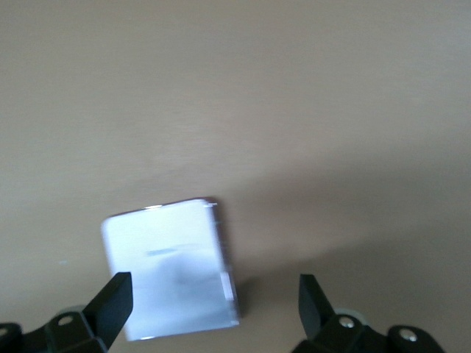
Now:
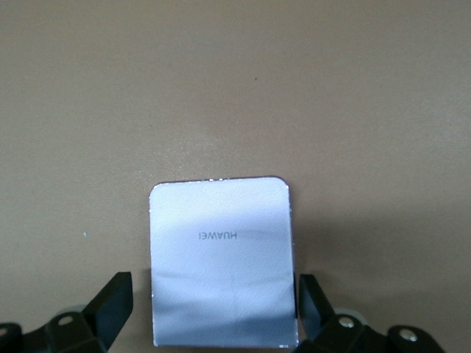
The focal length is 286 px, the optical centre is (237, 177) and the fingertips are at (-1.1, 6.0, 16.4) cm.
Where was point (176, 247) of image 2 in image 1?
[131, 265]
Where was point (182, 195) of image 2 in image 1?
[128, 224]
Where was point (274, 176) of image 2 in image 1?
[198, 198]
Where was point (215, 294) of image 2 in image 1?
[168, 297]
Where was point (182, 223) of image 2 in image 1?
[132, 247]
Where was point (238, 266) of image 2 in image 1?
[181, 273]
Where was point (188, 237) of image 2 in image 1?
[139, 257]
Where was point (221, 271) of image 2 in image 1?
[169, 278]
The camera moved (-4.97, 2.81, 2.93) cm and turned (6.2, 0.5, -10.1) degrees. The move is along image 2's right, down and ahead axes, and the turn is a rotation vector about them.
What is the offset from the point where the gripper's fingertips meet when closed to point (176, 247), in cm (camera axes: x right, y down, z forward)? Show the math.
Same point in image 1: (131, 265)
Lens distortion: small
With the camera's turn undone = (131, 265) rotated by (-6.2, -0.5, 10.1) degrees = (107, 279)
Parallax in x = 107 - 176 = -69 px
Pixels from centre = 107 - 237 = -130 px
Depth = (focal length * move right - pixels from centre * move ahead) / parallax = (286 * (-4.97) - (-130) * 2.93) / (-69) = (-1421.42 - (-380.9)) / (-69) = -1040.52 / (-69) = 15.1 cm
Right of the camera = (x - centre x) * depth / focal length = (176 - 237) * 15.1 / 286 = -3.2 cm
Down from the camera = (y - centre y) * depth / focal length = (247 - 177) * 15.1 / 286 = 3.7 cm
From the fingertips = (right, down, depth) - fingertips = (-3.2, 3.7, 15.1) - (-1.1, 6.0, 16.4) = (-2.1, -2.3, -1.3) cm
Is that point where the fingertips would close? no
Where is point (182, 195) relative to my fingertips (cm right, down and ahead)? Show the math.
Same point in image 1: (128, 224)
Lens distortion: small
With the camera's turn undone = (128, 224) rotated by (-6.2, -0.5, 10.1) degrees = (113, 236)
Parallax in x = 113 - 182 = -69 px
Pixels from centre = 113 - 237 = -124 px
Depth = (focal length * move right - pixels from centre * move ahead) / parallax = (286 * (-4.97) - (-124) * 2.93) / (-69) = (-1421.42 - (-363.32)) / (-69) = -1058.1 / (-69) = 15.3 cm
Right of the camera = (x - centre x) * depth / focal length = (182 - 237) * 15.3 / 286 = -2.9 cm
Down from the camera = (y - centre y) * depth / focal length = (195 - 177) * 15.3 / 286 = 1.0 cm
From the fingertips = (right, down, depth) - fingertips = (-2.9, 1.0, 15.3) - (-1.1, 6.0, 16.4) = (-1.8, -5.0, -1.1) cm
Is that point where the fingertips would close? no
